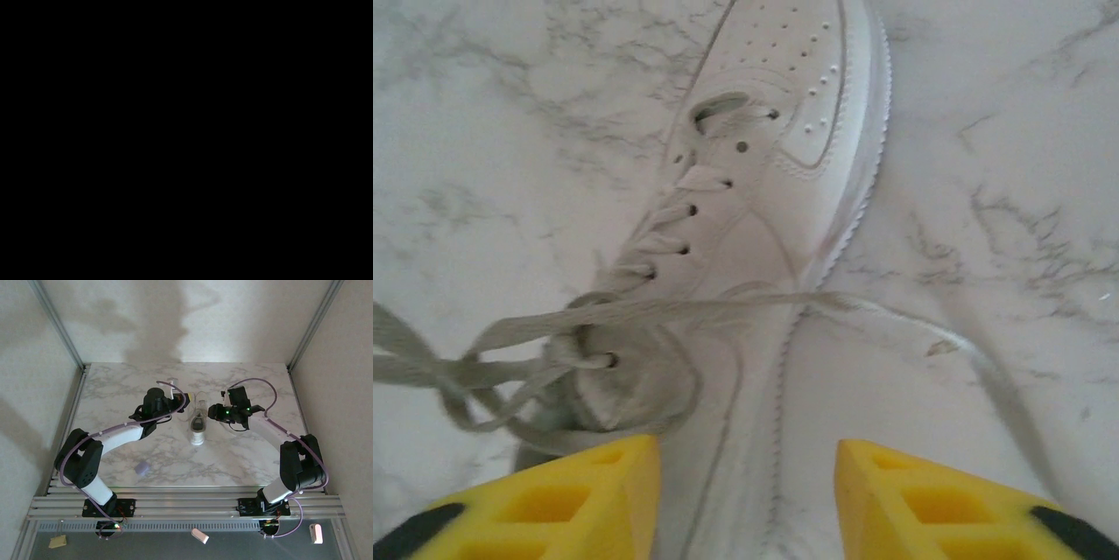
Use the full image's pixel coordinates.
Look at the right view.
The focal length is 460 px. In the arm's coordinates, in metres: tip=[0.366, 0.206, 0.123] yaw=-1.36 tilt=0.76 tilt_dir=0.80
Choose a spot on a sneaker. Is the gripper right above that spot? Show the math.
Sneaker: at (770, 175)
Going straight down, the gripper lands at: (874, 412)
Gap right in the picture ≈ -0.015 m
Gap up in the picture ≈ 0.080 m
Picture right, in the arm's axes = (cos(yaw), sin(yaw)) = (cos(-1.36), sin(-1.36)) = (0.209, -0.978)
Picture up, in the arm's axes = (-sin(yaw), cos(yaw)) = (0.978, 0.209)
Move = gap right × picture right + gap up × picture up = -0.015 × (0.209, -0.978) + 0.080 × (0.978, 0.209) = (0.075, 0.031) m
New position = tip + move = (0.366, 0.206) + (0.075, 0.031) = (0.441, 0.237) m
Distance to move = √(0.075² + 0.031²) = 0.081 m
Lined up (within 0.02 m)? 0.081 ≥ 0.02, so no
